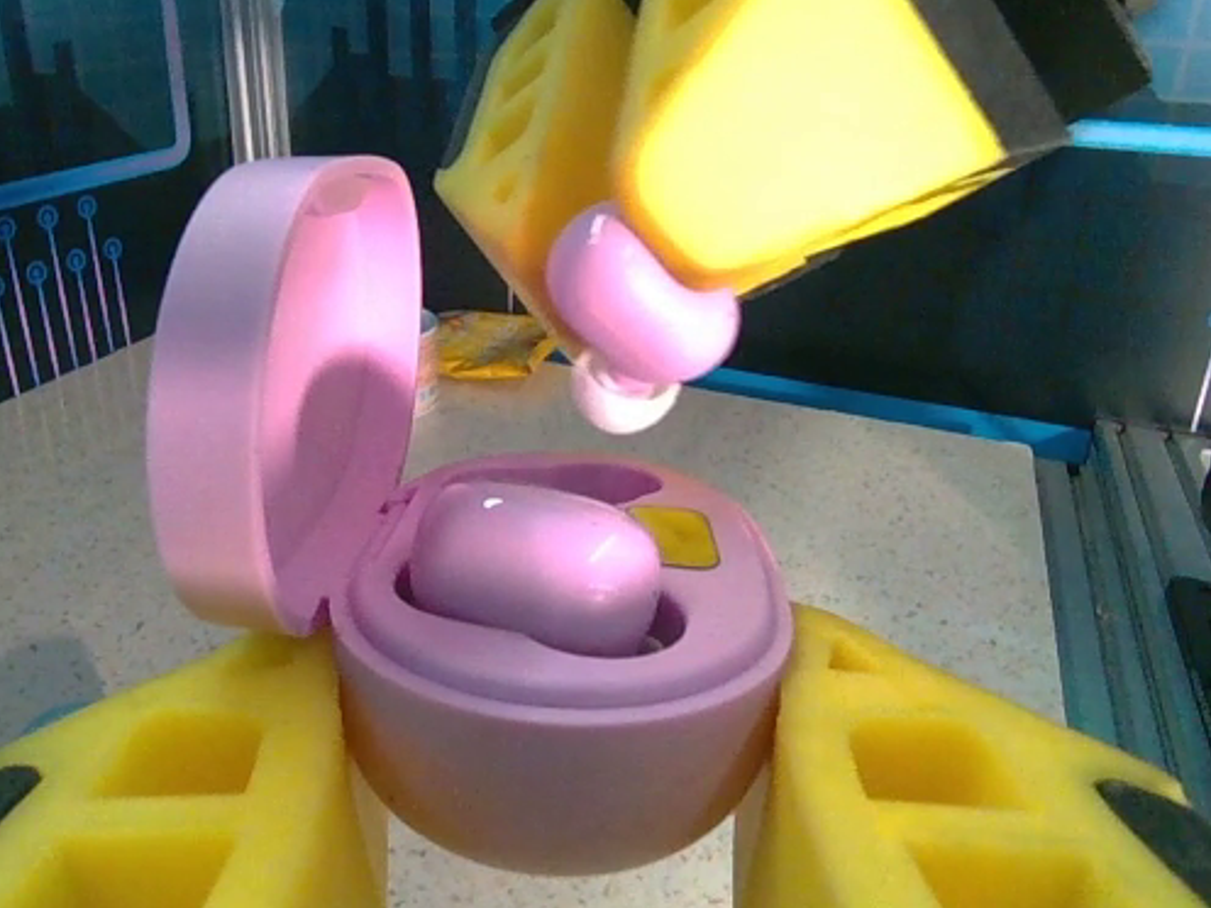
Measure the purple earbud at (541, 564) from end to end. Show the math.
Physical size ≈ 2.0 cm
Opposite edges: (417, 530), (657, 597)
Apparent size = √((657 - 417)² + (597 - 530)²) = 249 px
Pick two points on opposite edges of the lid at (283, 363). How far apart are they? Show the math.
Physical size ≈ 3.7 cm
Opposite edges: (260, 628), (302, 158)
Apparent size = √((302 - 260)² + (628 - 158)²) = 472 px
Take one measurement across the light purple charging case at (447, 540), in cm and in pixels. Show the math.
Physical size ≈ 5.7 cm
Opposite edges: (173, 268), (724, 815)
Apparent size = √((724 - 173)² + (815 - 268)²) = 776 px
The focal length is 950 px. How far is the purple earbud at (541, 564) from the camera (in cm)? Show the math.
Depth = focal length × physical size / apparent size = 950 × 2.0 / 249 = 7.6 cm
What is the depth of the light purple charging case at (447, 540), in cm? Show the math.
Depth = focal length × physical size / apparent size = 950 × 5.7 / 776 = 7.0 cm
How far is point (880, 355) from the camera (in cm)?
74.3
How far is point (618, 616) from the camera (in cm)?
7.1
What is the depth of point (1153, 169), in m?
0.630
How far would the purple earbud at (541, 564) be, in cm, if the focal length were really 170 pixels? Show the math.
Depth = focal length × physical size / apparent size = 170 × 2.0 / 249 = 1.4 cm
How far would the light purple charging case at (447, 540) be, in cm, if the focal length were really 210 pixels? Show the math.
Depth = focal length × physical size / apparent size = 210 × 5.7 / 776 = 1.5 cm
